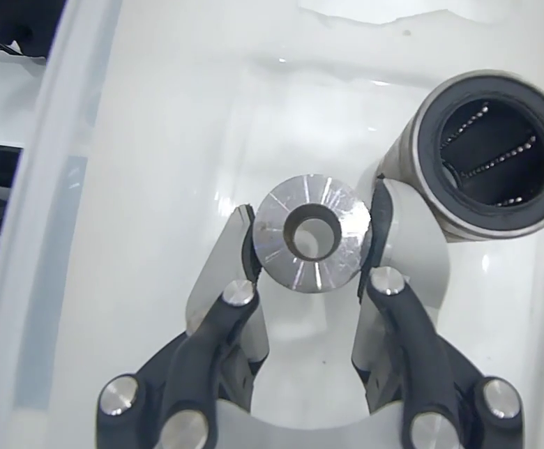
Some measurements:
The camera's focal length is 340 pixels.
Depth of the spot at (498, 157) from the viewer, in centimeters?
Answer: Looks like 10.3 cm.
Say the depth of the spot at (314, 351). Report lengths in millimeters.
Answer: Roughly 158 mm from the viewpoint.
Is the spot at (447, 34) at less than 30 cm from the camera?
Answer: yes
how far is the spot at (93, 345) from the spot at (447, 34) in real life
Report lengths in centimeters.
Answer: It's about 18.8 cm.
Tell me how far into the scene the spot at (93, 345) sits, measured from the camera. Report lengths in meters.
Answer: The spot at (93, 345) sits about 0.139 m away.
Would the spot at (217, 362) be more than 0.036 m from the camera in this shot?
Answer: yes
